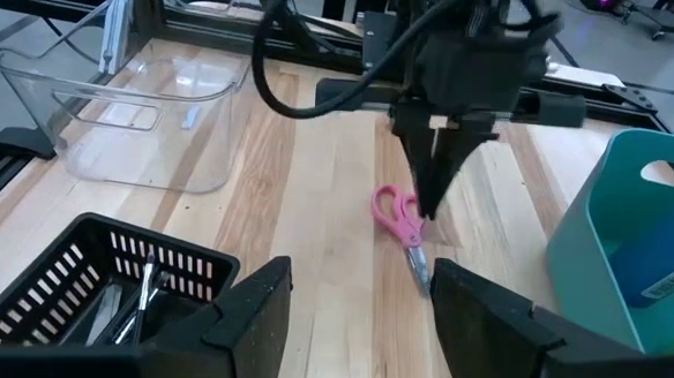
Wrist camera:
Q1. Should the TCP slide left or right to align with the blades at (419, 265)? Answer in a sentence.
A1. To line up with the blades at (419, 265), the gripper must shift right.

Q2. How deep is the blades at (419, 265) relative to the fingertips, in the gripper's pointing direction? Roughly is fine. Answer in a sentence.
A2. Measured along the approach axis, the fingertips are short of the blades at (419, 265) by 19 centimetres.

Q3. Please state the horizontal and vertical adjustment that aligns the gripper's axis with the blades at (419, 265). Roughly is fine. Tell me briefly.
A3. Shift 7 centimetres to the right and 10 centimetres down.

